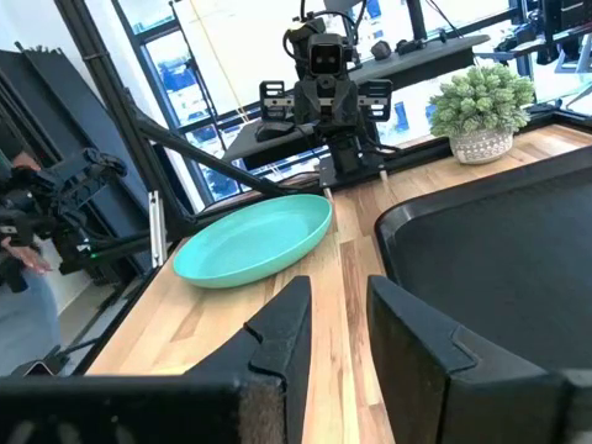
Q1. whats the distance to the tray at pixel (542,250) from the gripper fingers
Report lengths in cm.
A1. 36.1 centimetres

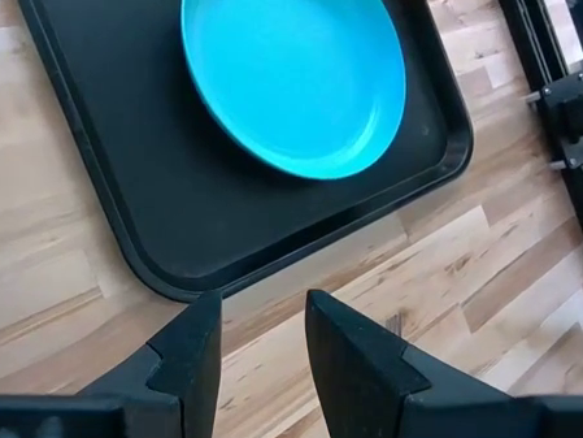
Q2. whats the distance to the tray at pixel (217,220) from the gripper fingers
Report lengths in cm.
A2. 26.8 centimetres

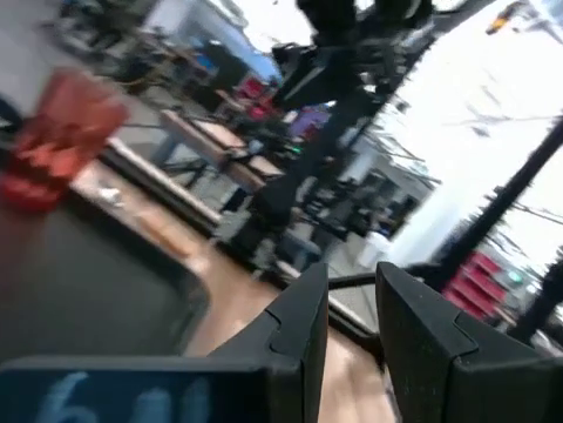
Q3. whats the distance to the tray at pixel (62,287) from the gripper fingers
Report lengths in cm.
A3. 38.8 centimetres

